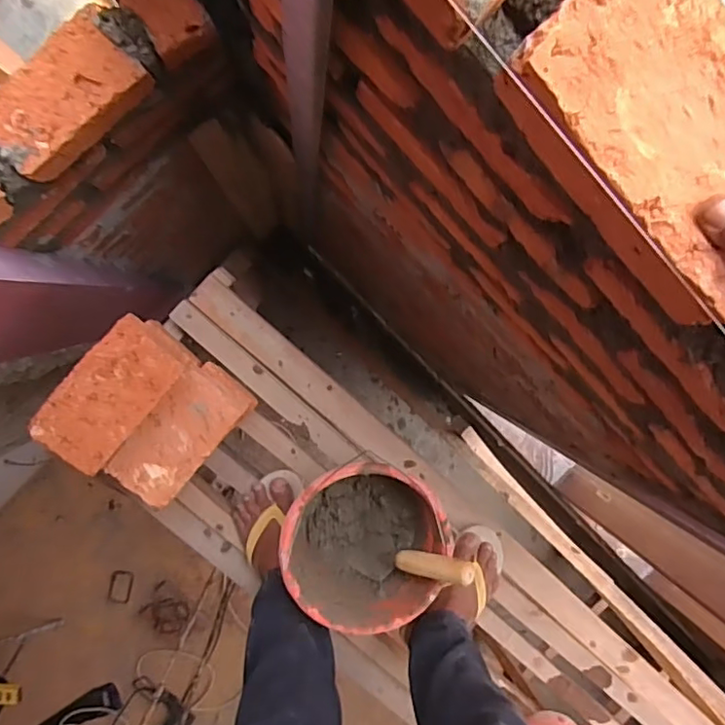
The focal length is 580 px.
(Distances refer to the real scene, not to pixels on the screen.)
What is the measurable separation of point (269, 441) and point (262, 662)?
0.33 meters

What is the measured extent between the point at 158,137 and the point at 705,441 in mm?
847

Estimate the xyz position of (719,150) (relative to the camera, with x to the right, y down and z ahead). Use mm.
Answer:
(194, -115, 321)

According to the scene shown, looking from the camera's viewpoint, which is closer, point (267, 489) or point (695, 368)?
point (695, 368)

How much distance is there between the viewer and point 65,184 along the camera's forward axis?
2.635 ft

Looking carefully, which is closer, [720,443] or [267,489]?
[720,443]

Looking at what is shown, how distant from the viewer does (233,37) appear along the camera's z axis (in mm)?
808

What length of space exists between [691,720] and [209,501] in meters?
1.08

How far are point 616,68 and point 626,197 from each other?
0.214ft

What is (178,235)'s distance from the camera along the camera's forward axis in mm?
1455

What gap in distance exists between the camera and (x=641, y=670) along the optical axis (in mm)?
1104

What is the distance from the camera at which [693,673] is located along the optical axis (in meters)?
1.40

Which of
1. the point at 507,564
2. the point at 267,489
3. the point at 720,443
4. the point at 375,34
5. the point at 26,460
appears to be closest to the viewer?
the point at 375,34

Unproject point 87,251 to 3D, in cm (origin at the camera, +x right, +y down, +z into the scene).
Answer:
(-51.1, -20.4, 107.5)

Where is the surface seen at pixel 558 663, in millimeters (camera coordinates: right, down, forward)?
(373, 575, 1080)

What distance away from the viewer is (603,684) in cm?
109.6

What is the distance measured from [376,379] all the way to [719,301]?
8.032 feet

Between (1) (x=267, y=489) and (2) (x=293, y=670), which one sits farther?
(1) (x=267, y=489)

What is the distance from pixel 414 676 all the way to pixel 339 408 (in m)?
0.44

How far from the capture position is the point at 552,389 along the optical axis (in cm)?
94.1

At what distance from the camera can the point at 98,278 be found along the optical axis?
3.565 ft

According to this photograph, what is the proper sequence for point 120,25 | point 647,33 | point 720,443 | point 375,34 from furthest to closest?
point 120,25, point 720,443, point 375,34, point 647,33

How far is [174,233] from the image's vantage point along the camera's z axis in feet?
4.70
